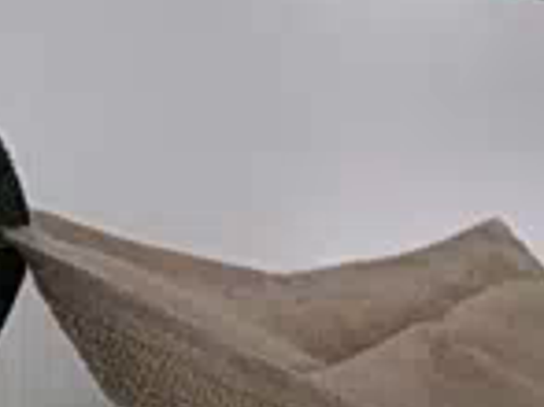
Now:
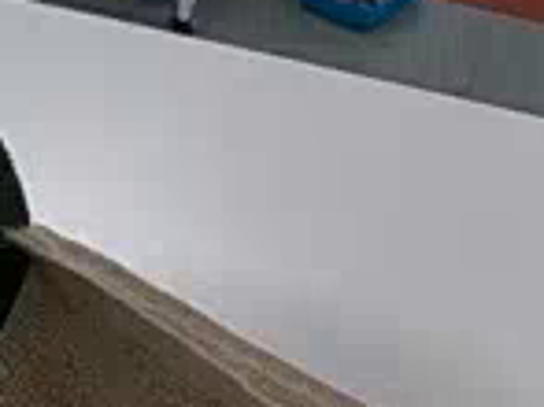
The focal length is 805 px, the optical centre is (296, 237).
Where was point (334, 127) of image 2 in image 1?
out of view
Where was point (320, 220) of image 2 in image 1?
out of view
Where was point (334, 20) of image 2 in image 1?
out of view
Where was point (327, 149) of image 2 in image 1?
out of view
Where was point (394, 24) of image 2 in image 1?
out of view
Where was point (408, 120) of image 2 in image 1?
out of view
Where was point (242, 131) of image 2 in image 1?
out of view
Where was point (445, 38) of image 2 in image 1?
out of view
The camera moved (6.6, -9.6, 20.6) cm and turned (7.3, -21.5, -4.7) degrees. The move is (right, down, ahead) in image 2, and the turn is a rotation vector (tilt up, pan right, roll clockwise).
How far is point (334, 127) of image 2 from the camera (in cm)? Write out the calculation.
In image 1: out of view, so can't triangulate
Depth ≈ 33.9 cm
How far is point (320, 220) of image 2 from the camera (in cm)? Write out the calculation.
In image 1: out of view, so can't triangulate
Depth ≈ 30.0 cm
